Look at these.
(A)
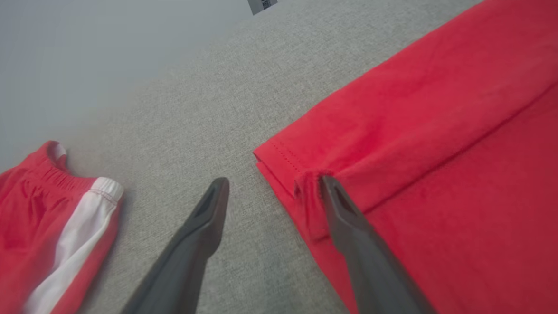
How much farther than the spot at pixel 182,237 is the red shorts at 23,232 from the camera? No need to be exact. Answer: 94mm
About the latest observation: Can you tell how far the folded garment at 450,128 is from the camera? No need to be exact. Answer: 118mm
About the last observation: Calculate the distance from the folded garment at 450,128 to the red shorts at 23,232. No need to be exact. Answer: 293mm
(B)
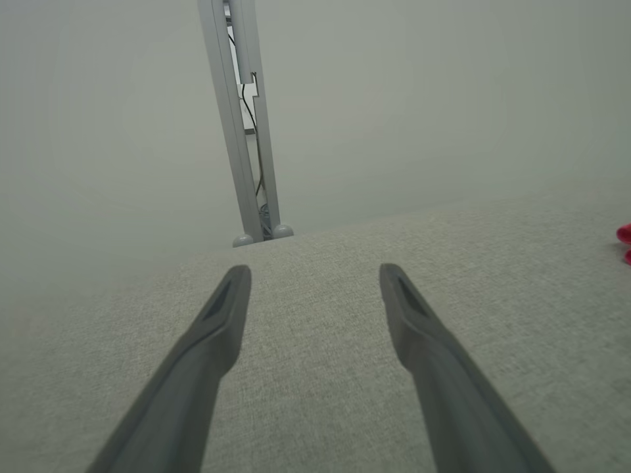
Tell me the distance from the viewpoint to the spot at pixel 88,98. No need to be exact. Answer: 433mm
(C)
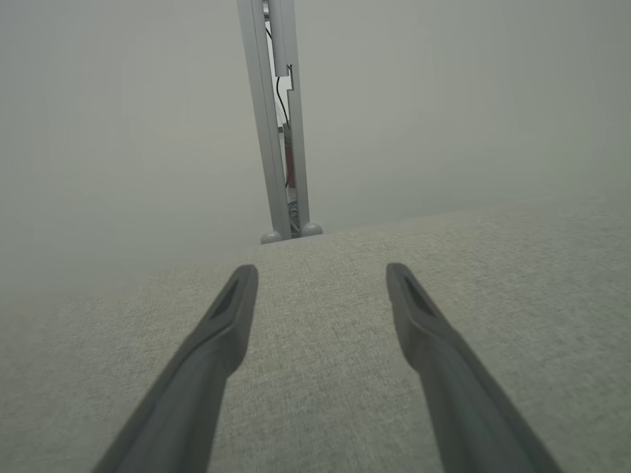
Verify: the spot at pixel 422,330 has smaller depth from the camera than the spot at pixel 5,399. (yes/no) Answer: Yes
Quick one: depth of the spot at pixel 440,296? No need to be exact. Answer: 189mm
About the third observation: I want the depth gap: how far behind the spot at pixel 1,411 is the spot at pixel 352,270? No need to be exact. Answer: 83mm
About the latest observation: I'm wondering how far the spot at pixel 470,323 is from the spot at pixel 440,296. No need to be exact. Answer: 25mm
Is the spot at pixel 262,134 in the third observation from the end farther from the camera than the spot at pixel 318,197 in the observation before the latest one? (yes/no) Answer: No
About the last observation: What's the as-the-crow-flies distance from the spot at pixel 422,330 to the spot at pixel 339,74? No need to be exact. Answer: 490mm
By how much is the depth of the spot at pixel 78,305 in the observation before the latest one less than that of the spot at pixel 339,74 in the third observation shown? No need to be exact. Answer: 246mm
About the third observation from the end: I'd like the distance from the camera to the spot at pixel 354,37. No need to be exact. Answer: 199mm
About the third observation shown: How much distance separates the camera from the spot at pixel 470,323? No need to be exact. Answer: 167mm
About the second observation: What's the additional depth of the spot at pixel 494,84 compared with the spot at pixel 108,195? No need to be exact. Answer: 84mm
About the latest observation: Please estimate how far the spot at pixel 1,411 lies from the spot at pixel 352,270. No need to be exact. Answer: 204mm
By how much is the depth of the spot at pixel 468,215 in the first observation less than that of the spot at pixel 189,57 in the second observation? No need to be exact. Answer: 343mm
